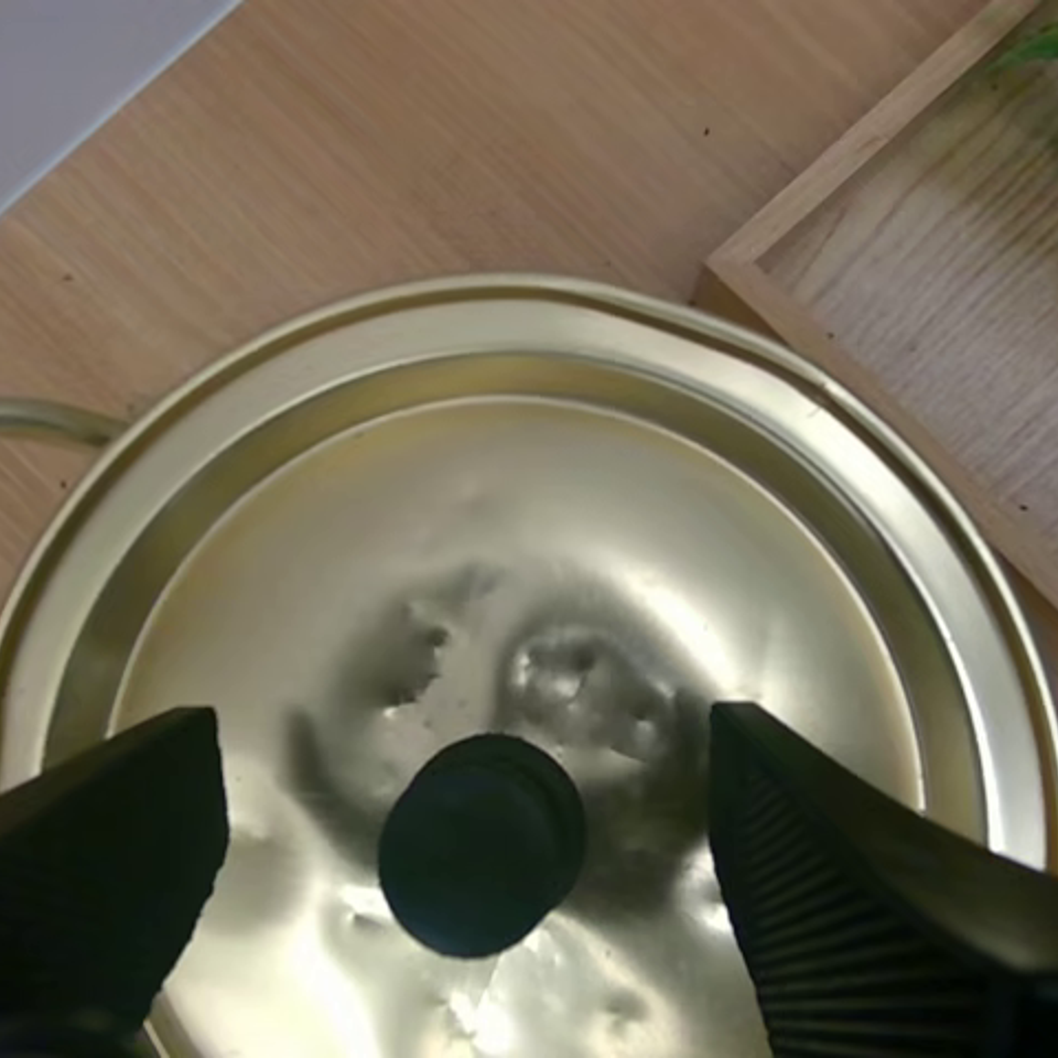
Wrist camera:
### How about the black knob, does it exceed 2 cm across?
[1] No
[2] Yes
2

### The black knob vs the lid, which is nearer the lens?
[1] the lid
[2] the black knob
2

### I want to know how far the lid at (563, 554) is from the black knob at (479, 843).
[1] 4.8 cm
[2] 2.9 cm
1

